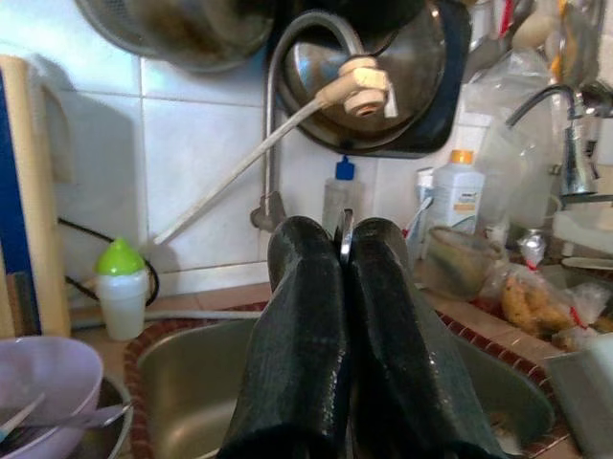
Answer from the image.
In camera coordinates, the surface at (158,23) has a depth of 39.8 cm.
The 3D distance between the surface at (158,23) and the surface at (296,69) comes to 18.7 cm.
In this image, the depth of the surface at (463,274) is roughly 60.8 cm.
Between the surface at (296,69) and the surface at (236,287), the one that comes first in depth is the surface at (296,69).
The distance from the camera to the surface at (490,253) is 60.3 cm.
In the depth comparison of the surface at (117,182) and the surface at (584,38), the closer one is the surface at (117,182).
